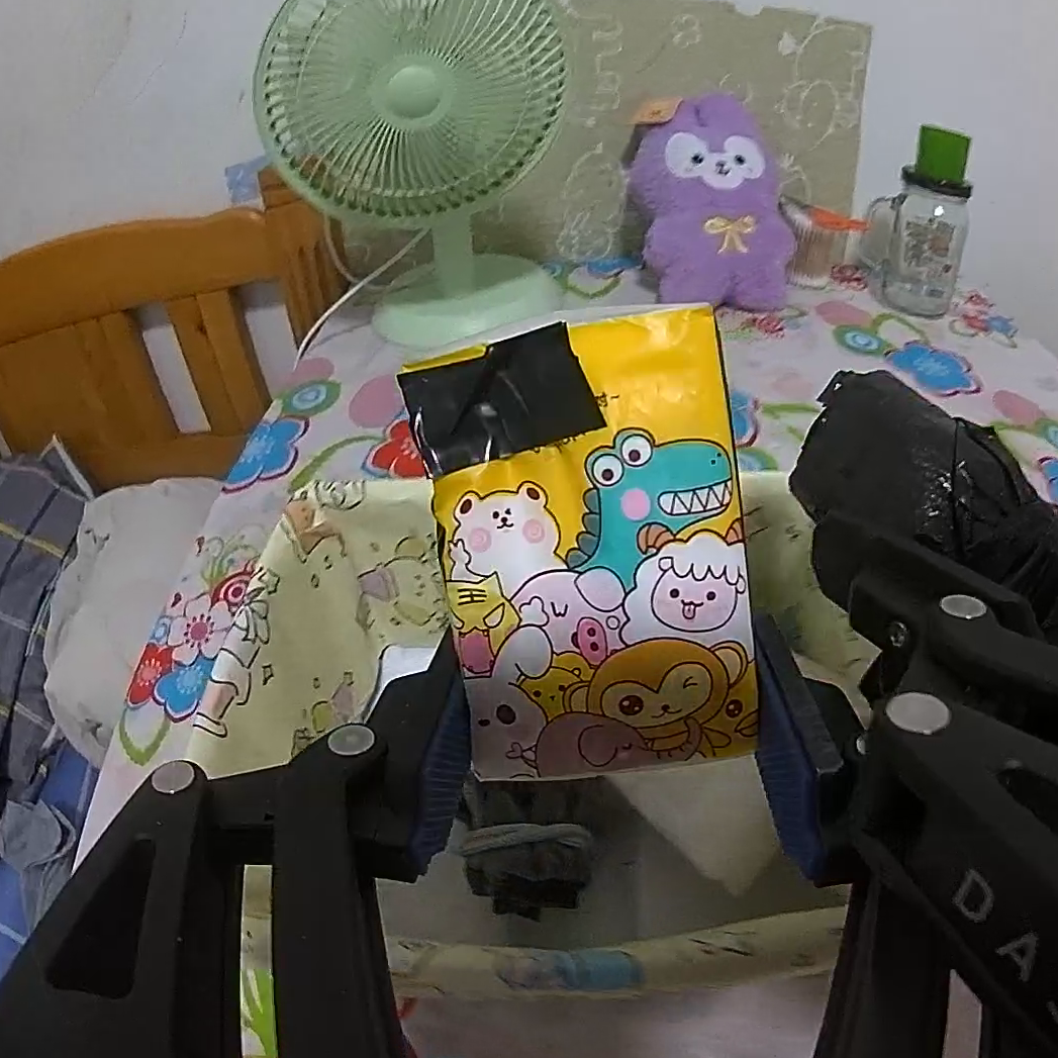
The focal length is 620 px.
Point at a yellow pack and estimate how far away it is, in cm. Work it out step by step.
Pixel: (593, 536)
Edges: (440, 570), (743, 525)
Apparent span = √((743 - 440)² + (570 - 525)²) = 306 px
Physical span ≈ 4.7 cm
Depth = focal length · physical span / apparent span = 620 · 4.7 / 306 = 9.5 cm
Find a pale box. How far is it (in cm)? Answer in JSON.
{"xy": [320, 566], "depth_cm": 20.1}
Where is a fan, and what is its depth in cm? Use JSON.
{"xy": [411, 100], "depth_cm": 32.1}
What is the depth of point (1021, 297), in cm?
70.0
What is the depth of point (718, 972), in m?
0.09
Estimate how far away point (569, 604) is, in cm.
9.3
